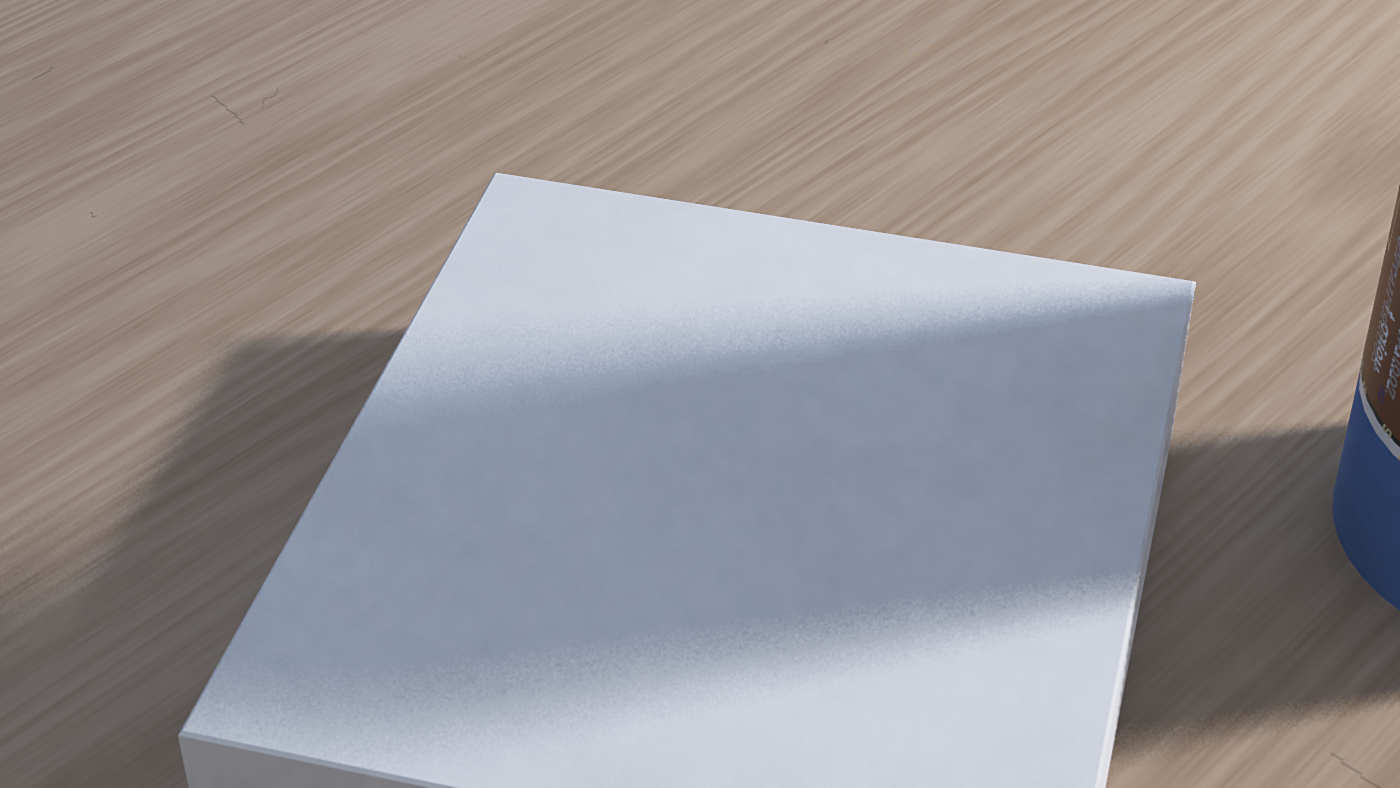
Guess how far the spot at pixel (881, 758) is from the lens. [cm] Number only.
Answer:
49.1
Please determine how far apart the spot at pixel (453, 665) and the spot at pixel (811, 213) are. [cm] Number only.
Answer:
24.0
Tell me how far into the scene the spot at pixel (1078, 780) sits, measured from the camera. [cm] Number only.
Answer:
48.7
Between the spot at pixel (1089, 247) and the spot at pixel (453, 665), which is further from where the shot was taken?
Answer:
spot at pixel (1089, 247)
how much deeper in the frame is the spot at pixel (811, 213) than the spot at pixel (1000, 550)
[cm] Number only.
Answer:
17.5
